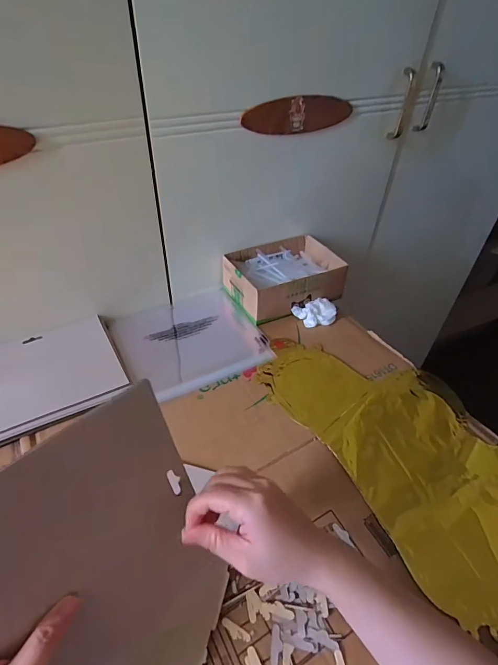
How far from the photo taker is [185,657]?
12.11 inches

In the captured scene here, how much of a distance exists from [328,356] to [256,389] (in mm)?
128

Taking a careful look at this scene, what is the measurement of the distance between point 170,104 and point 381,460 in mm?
680

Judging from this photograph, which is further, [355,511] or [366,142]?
[366,142]

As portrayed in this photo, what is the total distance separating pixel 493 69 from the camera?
96.0 centimetres

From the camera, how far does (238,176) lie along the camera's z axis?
2.288 feet

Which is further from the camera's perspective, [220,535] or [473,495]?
[473,495]

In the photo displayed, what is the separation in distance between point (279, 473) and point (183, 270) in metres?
0.449

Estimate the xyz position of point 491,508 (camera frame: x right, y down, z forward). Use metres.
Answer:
(0.271, 0.196, 0.420)

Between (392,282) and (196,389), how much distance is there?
1123mm

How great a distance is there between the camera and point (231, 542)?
28.3 centimetres

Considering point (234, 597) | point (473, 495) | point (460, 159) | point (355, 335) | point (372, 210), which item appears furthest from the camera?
point (460, 159)

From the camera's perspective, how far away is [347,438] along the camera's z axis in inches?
17.94

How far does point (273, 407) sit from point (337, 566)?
0.758 ft

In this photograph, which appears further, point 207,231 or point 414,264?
point 414,264

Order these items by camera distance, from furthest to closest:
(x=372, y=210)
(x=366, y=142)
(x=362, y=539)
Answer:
(x=372, y=210), (x=366, y=142), (x=362, y=539)

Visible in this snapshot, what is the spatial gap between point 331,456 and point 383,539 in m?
0.097

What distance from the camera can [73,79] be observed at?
0.630 meters

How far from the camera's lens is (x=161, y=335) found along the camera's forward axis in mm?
603

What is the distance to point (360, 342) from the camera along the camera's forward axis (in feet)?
1.988

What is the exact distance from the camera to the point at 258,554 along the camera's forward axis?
10.82 inches

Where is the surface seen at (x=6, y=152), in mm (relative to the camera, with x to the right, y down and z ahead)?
(-271, -202, 421)

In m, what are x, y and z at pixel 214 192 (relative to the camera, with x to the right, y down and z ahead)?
(-0.064, -0.262, 0.704)
